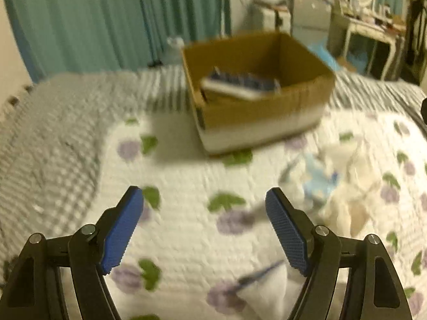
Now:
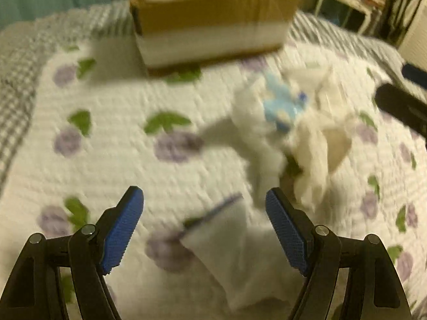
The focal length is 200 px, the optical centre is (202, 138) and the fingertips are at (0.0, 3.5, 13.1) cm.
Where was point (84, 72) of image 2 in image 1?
[148, 149]
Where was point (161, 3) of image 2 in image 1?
[221, 105]
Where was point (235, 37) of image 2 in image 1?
[280, 124]
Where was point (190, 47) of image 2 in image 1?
[244, 136]
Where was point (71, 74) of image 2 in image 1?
[135, 149]
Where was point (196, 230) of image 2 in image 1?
[247, 285]
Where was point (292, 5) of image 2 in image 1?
[329, 88]
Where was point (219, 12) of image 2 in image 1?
[269, 108]
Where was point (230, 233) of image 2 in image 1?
[274, 287]
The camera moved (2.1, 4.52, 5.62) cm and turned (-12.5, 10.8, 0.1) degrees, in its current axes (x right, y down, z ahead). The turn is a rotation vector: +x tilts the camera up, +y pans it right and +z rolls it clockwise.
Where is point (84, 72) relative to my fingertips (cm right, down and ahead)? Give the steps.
Same point in image 1: (148, 149)
Lens distortion: too large to triangulate
Depth ≈ 23.7 cm
Right of the camera ≈ -16.8 cm
Down from the camera ≈ -9.4 cm
Offset = (right, down, depth) - fingertips = (-16.8, -9.4, 23.7) - (0.0, 3.5, 13.1) = (-16.8, -12.9, 10.6) cm
Is that point where the fingertips would close? no
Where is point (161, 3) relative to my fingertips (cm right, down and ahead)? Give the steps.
Same point in image 1: (221, 105)
Lens distortion: too large to triangulate
Depth ≈ 15.9 cm
Right of the camera ≈ -3.9 cm
Down from the camera ≈ -13.1 cm
Offset = (right, down, depth) - fingertips = (-3.9, -13.1, 15.9) - (0.0, 3.5, 13.1) = (-3.9, -16.6, 2.8) cm
Is that point where the fingertips would close? no
